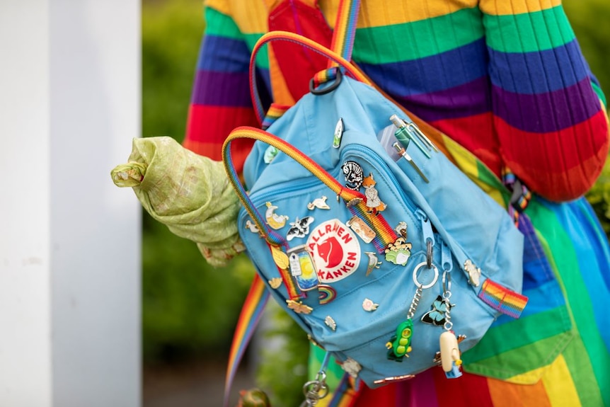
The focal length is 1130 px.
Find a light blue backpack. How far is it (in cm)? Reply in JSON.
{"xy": [374, 235], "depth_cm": 104.1}
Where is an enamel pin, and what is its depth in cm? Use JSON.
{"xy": [302, 268], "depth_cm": 106.8}
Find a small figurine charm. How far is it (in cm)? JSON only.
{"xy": [450, 354], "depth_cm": 103.3}
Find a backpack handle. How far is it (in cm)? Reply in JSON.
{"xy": [291, 154], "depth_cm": 103.4}
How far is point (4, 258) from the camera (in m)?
1.354
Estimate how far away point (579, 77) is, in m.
1.078
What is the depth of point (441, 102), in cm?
112.0
